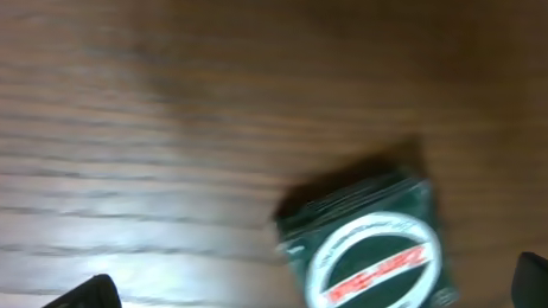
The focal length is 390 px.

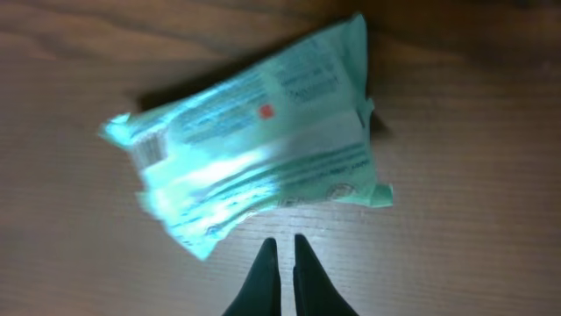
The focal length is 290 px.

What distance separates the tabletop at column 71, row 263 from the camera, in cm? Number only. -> 19.5
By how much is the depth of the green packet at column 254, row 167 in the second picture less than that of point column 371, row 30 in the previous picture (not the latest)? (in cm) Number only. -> 3.7
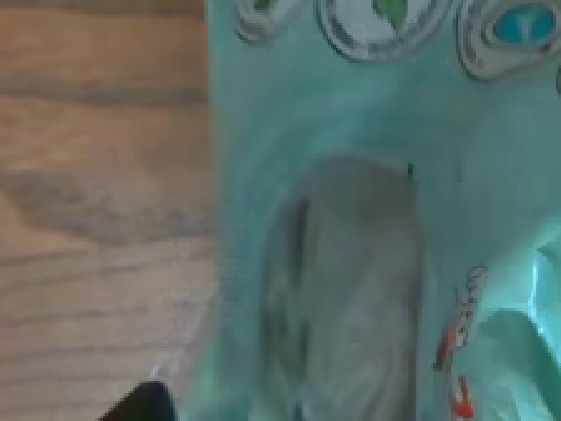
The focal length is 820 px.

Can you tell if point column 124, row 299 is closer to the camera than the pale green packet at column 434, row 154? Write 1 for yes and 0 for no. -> 0
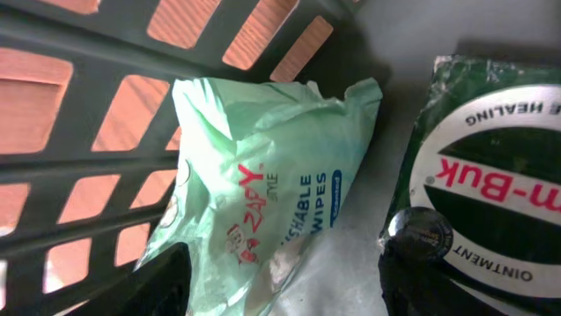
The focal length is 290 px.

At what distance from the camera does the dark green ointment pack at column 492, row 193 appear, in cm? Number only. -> 7.7
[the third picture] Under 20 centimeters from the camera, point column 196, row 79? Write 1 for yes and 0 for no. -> 1
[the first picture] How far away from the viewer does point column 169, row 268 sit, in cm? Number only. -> 16.5
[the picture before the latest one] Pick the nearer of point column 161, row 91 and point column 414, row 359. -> point column 414, row 359
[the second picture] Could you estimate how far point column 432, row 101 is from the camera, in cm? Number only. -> 12.9
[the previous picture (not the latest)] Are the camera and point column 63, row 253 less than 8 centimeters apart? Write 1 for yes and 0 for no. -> 0
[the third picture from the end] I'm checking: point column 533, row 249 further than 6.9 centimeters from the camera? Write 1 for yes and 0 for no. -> 1
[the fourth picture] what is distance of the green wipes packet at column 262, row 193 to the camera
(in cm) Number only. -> 8.0
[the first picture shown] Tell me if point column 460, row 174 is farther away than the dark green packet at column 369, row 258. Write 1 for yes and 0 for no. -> 1
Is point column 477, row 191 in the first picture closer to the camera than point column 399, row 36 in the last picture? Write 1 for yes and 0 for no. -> 0
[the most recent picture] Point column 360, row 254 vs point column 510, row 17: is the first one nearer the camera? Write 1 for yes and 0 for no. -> 0
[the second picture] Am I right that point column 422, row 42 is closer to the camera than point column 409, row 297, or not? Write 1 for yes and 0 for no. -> 1
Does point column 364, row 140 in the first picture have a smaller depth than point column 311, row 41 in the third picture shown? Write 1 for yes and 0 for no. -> 0
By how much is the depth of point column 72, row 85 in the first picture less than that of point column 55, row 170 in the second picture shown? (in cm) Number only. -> 3.1
